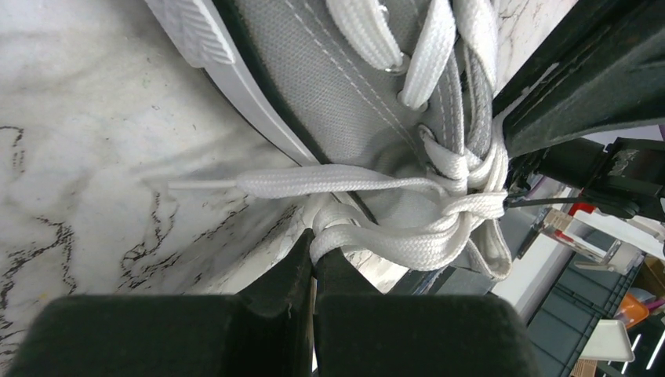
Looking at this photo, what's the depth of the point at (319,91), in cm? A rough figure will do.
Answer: 9
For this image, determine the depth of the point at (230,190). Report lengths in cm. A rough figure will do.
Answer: 12
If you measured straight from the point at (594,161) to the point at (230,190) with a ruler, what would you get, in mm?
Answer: 451
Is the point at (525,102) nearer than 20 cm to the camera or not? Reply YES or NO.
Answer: YES
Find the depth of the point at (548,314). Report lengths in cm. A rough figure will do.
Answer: 217
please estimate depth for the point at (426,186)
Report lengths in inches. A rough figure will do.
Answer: 5
